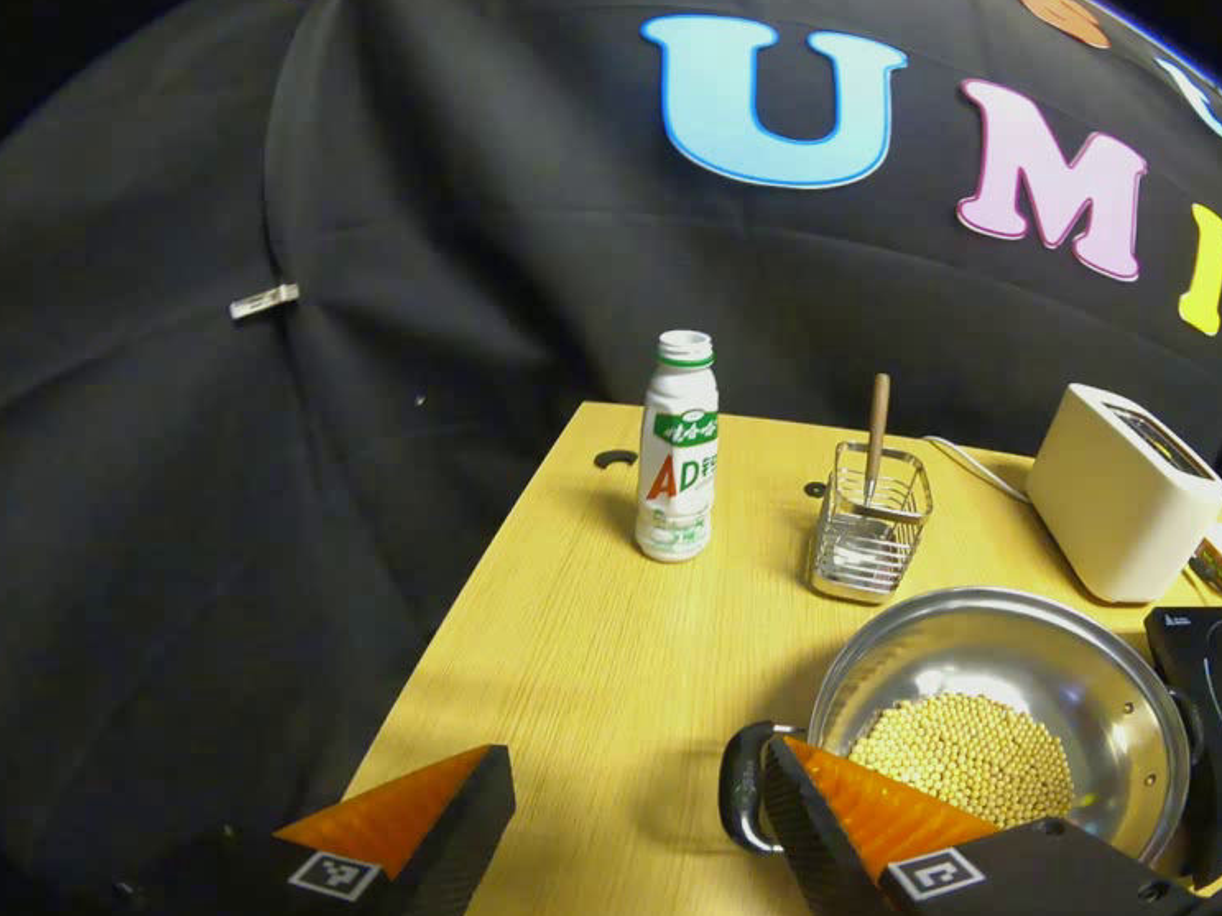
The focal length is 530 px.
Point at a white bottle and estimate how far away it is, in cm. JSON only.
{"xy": [680, 469], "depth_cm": 37.2}
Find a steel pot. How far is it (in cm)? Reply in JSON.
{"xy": [1074, 675], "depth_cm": 27.8}
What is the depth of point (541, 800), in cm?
25.4
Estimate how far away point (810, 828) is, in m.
0.098
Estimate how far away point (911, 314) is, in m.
0.623
